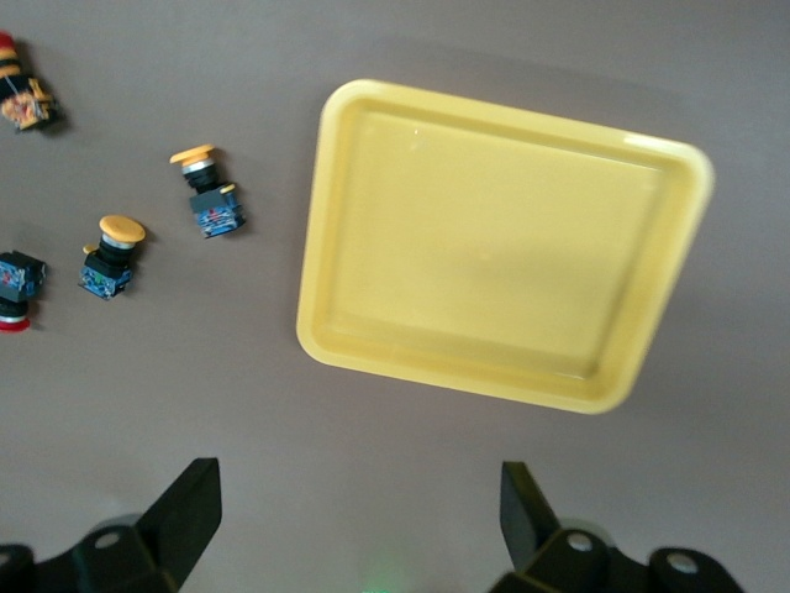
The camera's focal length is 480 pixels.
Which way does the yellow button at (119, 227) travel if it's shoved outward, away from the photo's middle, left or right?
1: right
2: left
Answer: 2
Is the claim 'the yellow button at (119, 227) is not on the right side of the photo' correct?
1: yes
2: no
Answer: 1
